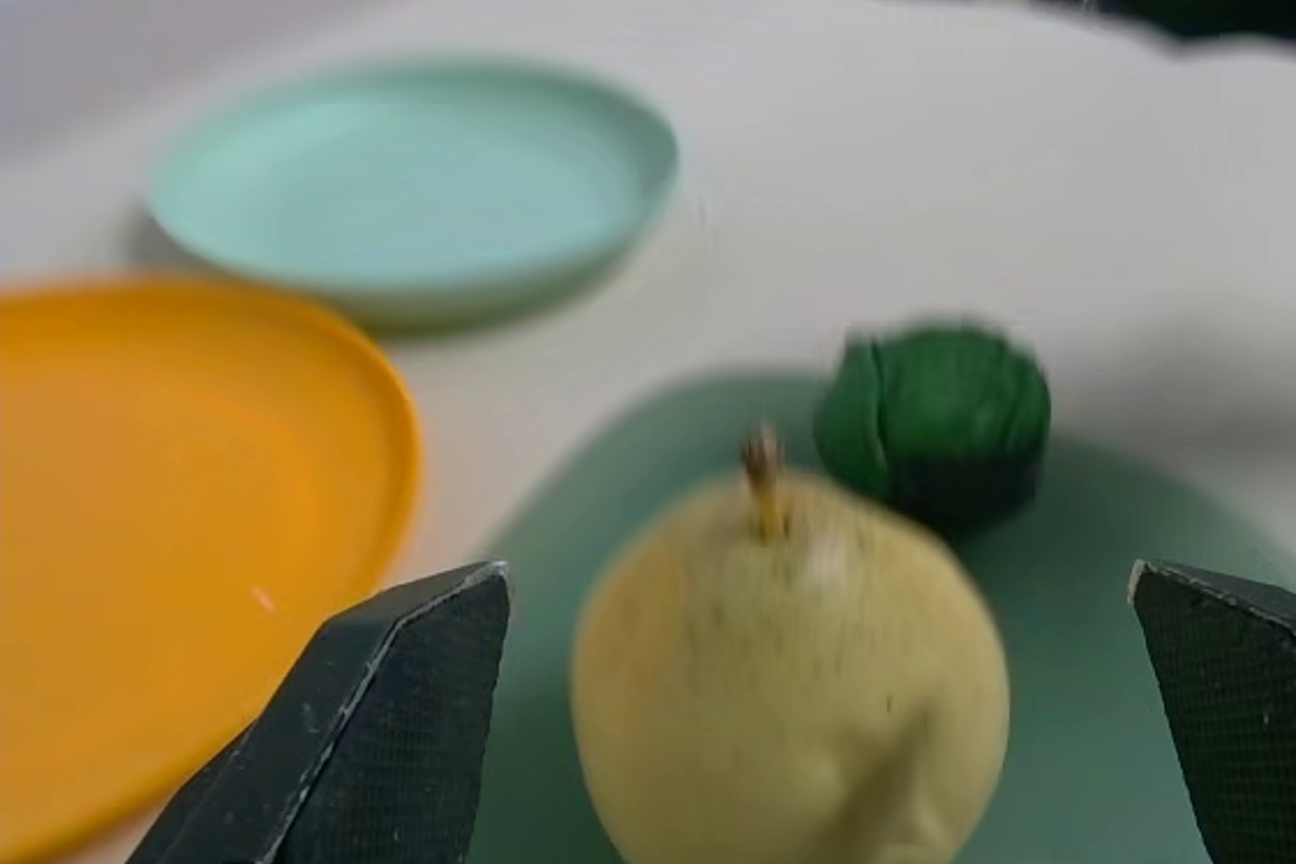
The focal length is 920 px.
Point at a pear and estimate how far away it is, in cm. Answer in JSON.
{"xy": [788, 689], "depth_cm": 11.8}
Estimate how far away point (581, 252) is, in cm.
30.7
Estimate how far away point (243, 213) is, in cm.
34.5
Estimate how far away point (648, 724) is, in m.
0.126
